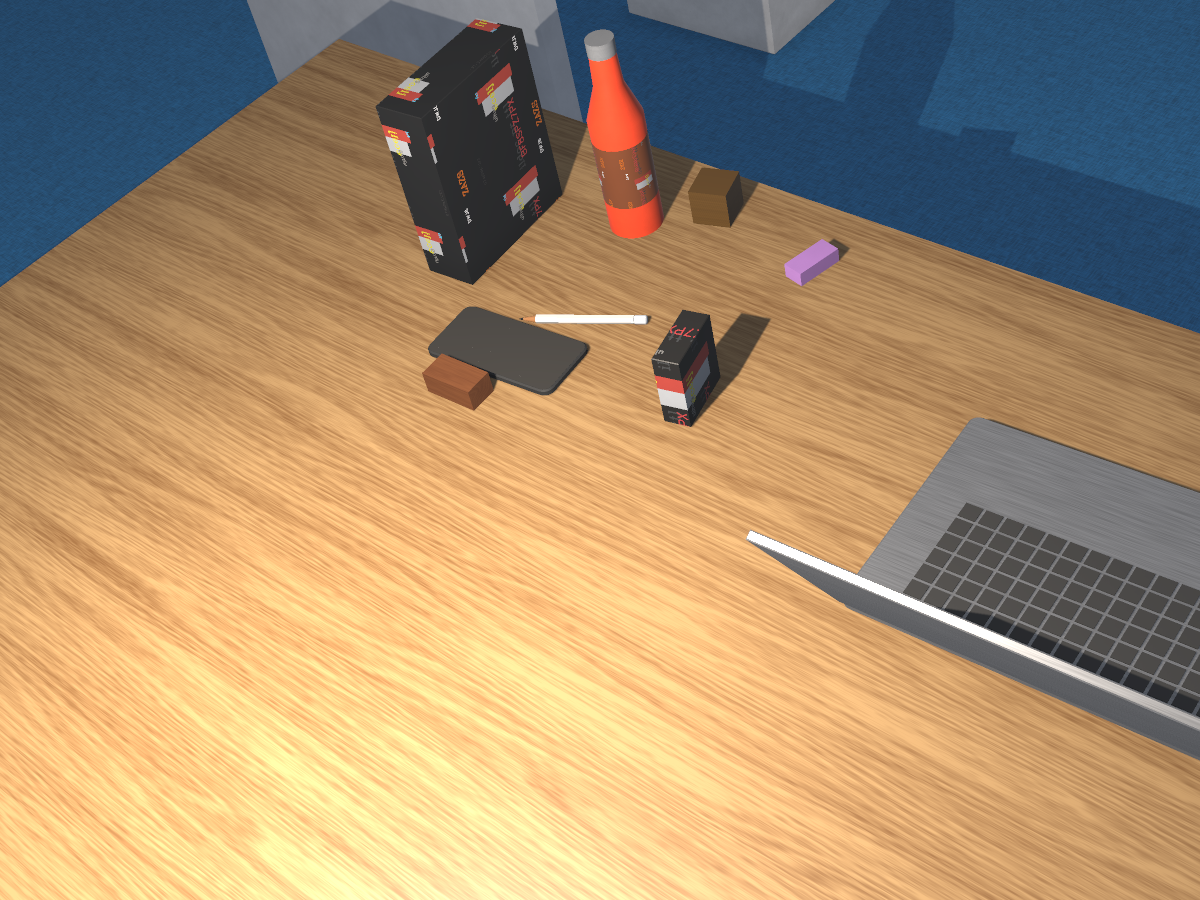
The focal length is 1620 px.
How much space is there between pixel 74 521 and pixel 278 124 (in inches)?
25.87

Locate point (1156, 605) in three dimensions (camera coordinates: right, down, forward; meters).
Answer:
(0.442, 0.124, 1.285)

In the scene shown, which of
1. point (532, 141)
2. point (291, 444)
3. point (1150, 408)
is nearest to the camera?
point (1150, 408)

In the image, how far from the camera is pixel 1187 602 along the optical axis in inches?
50.45

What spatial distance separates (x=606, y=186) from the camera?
1.71 metres

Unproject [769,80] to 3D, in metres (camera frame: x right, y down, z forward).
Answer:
(0.312, -0.680, 2.976)

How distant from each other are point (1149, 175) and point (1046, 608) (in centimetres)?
151.2

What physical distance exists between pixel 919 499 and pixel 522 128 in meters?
0.62

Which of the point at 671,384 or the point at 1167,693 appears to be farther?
the point at 671,384

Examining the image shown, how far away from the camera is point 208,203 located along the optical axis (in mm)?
1938

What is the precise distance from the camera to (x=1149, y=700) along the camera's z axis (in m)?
1.01

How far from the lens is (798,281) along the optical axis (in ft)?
5.39

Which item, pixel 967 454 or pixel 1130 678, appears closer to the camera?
pixel 1130 678

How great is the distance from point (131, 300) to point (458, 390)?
0.47m

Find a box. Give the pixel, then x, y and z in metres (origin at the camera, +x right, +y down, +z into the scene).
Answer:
(472, 149), at (-0.131, -0.310, 1.666)

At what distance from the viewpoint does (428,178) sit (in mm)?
1650

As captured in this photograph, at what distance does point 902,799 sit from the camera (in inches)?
48.09

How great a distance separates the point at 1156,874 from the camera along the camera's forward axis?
114.4 cm
